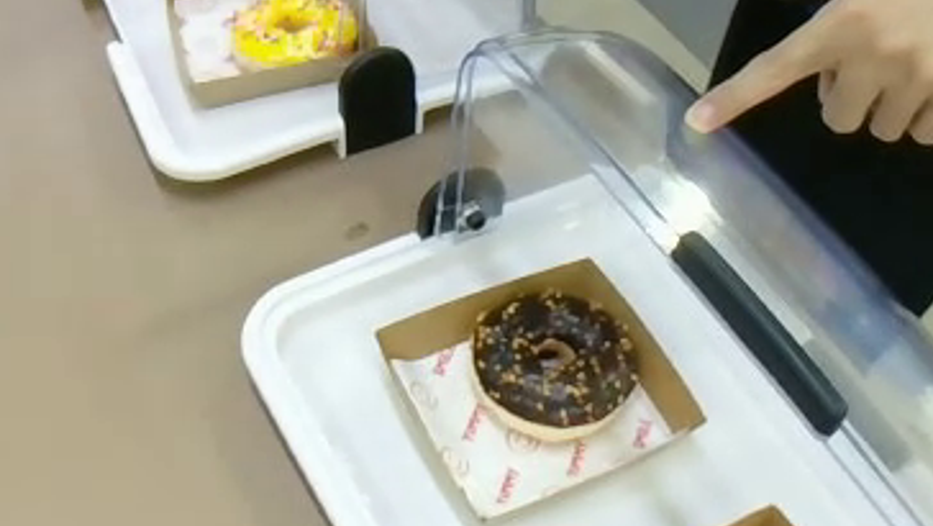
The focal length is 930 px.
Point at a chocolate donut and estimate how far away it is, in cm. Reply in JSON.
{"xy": [552, 360], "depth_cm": 52.4}
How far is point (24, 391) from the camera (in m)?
0.475
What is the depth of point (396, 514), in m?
0.473
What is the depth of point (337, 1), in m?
0.649
